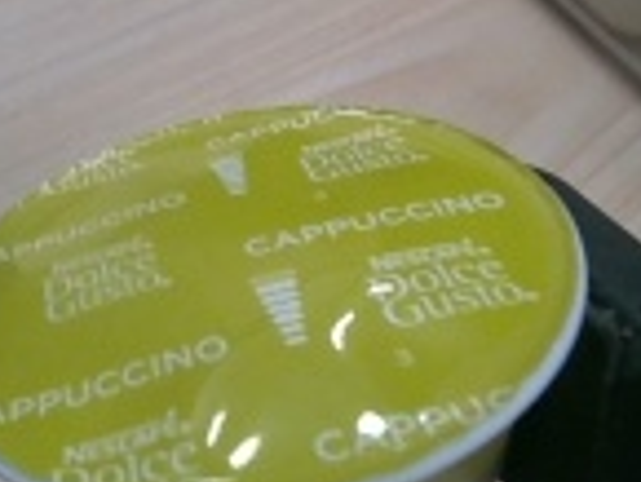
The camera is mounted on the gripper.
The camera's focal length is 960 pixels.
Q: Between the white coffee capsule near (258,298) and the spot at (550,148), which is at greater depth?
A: spot at (550,148)
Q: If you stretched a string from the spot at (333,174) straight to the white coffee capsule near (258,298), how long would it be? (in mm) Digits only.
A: 15
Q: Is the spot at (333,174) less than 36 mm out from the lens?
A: No
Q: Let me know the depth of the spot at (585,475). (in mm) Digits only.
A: 79
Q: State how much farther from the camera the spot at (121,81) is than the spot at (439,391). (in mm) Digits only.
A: 119
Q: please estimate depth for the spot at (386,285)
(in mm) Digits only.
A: 74
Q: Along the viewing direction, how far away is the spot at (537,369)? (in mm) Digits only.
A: 69
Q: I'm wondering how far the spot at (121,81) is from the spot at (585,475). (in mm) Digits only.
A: 132
